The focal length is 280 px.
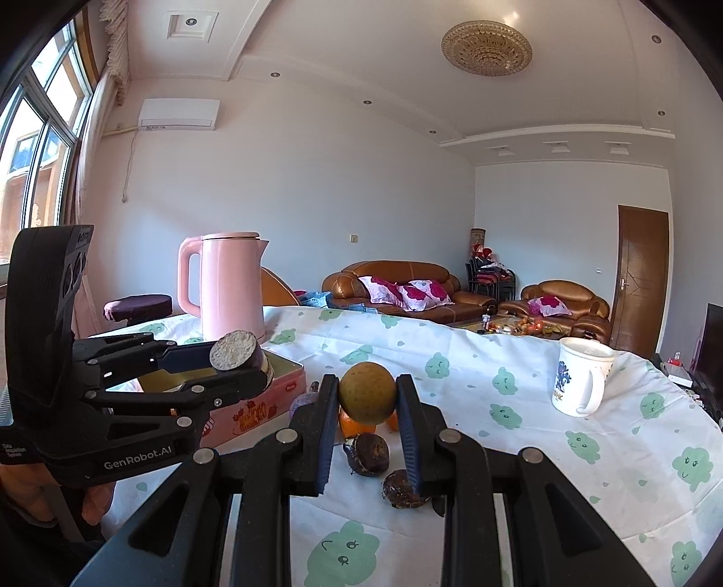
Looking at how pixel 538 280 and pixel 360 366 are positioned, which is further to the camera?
pixel 538 280

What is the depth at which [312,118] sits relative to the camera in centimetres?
249.8

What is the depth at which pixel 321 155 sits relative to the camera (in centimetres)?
268.1

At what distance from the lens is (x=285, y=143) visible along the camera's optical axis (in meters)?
2.414

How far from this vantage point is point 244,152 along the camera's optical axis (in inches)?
86.32

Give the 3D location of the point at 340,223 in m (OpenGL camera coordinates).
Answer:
(-0.272, 0.983, -2.993)

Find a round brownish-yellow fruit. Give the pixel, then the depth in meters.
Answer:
(367,392), 0.107 meters

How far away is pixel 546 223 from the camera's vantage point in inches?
135.59

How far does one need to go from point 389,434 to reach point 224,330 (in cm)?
37.4

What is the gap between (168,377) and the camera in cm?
32.0

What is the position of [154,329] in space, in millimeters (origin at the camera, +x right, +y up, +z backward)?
(-470, -41, -489)

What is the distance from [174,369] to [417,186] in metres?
3.966

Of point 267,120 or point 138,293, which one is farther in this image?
point 267,120

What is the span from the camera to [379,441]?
23.1 centimetres

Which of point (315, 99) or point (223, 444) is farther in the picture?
point (315, 99)

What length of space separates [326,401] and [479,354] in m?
0.418

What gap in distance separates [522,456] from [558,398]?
354 millimetres

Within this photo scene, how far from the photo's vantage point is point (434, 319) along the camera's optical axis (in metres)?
2.697
